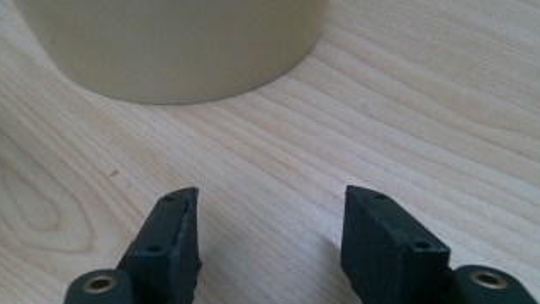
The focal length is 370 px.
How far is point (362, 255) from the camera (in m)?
0.082
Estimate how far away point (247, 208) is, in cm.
11.9
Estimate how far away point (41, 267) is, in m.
0.109
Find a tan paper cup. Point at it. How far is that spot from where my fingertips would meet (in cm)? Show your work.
Where the fingertips would meet: pixel (269, 211), depth: about 11.2 cm
Tan paper cup: pixel (157, 45), depth: about 11.9 cm
Ahead = object depth - fingertip depth = 11.9 - 11.2 = 0.7 cm
Right of the fingertips: about -3.6 cm
Down from the fingertips: about -5.3 cm
Straight-line distance = sqrt(ahead^2 + right^2 + down^2) = sqrt(0.7^2 + (-3.6)^2 + (-5.3)^2) = 6.4 cm
